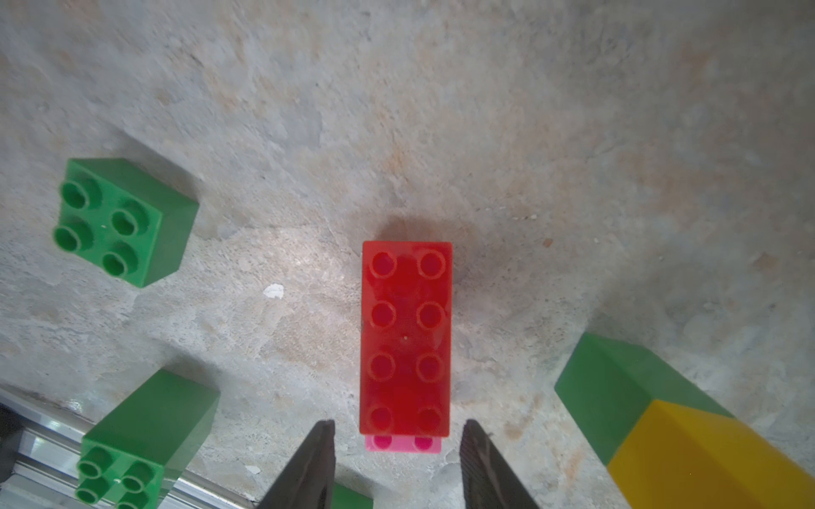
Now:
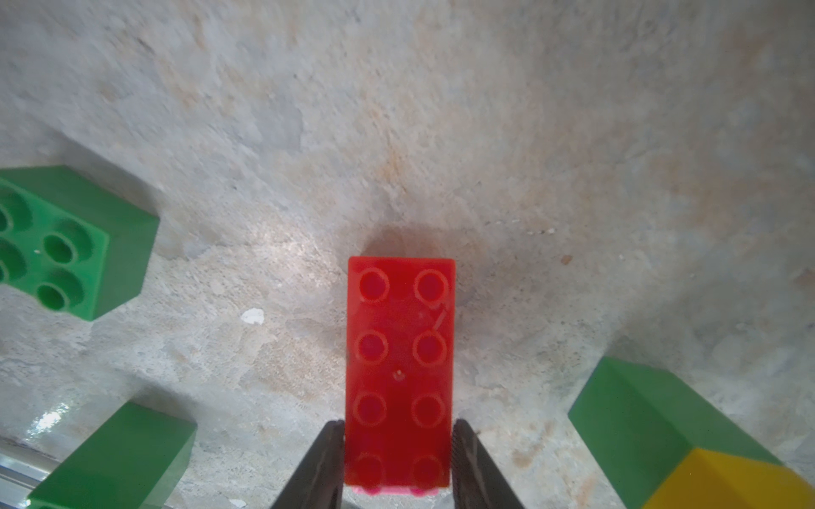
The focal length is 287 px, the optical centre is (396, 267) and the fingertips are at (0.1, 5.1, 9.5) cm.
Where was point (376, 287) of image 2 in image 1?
[386, 264]
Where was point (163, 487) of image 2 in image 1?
[186, 451]
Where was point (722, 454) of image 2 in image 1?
[679, 406]
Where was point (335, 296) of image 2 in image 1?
[345, 274]
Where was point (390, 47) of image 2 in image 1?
[395, 61]
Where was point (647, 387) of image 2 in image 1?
[627, 361]
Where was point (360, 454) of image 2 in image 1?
[373, 405]
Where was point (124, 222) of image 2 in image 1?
[172, 205]
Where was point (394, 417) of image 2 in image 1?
[401, 374]
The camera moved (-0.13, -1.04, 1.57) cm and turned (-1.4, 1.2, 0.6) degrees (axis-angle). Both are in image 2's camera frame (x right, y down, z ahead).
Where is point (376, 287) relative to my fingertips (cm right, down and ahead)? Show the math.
Match in image 1: (386, 264)
Lens distortion: small
Corrected for the turn = (386, 264) rotated by (1.4, -1.2, -0.6) degrees = (380, 257)
Shift in y = 257 - 287 = -30 px
Pixels from centre = 257 - 267 = -10 px
Depth = (focal length * move down - pixels from centre * move ahead) / shift = (287 * (-1.04) - (-10) * 1.57) / (-30) = (-298.48 - (-15.7)) / (-30) = -282.78 / (-30) = 9.4 cm
Right of the camera = (x - centre x) * depth / focal length = (376 - 396) * 9.4 / 287 = -0.7 cm
Down from the camera = (y - centre y) * depth / focal length = (287 - 267) * 9.4 / 287 = 0.7 cm
From the fingertips = (right, down, depth) - fingertips = (-0.7, 0.7, 9.4) - (0.1, 5.1, 9.5) = (-0.8, -4.4, -0.1) cm
Between the fingers? no
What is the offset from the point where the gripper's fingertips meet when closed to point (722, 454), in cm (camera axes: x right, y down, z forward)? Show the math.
Match in image 1: (679, 406)
Lens distortion: small
Corrected for the turn = (679, 406) rotated by (1.4, -1.2, -0.6) degrees = (666, 392)
Shift in y = 392 - 454 = -62 px
Pixels from centre = 392 - 267 = 125 px
Depth = (focal length * move down - pixels from centre * move ahead) / shift = (287 * (-1.04) - 125 * 1.57) / (-62) = (-298.48 - 196.25) / (-62) = -494.73 / (-62) = 8.0 cm
Right of the camera ≈ 9.1 cm
Down from the camera ≈ 4.8 cm
From the fingertips = (right, down, depth) - fingertips = (9.1, 4.8, 8.0) - (0.1, 5.1, 9.5) = (9.0, -0.3, -1.5) cm
Between the fingers? no
